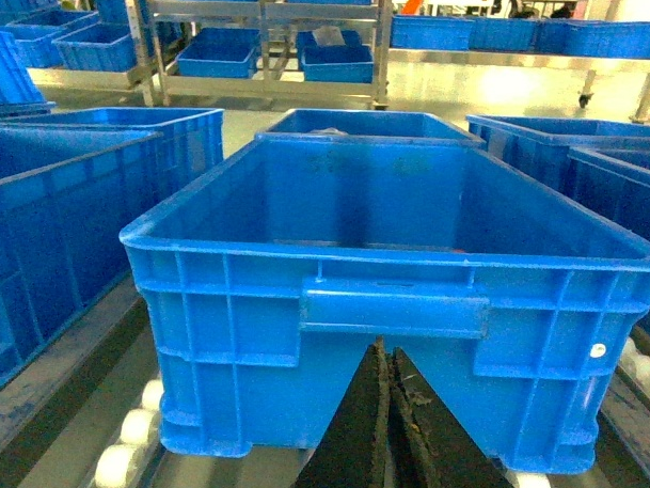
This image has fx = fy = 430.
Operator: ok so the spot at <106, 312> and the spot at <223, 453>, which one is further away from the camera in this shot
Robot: the spot at <106, 312>
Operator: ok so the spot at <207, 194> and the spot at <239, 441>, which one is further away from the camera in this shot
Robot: the spot at <207, 194>
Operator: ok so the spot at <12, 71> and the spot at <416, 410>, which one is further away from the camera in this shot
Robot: the spot at <12, 71>
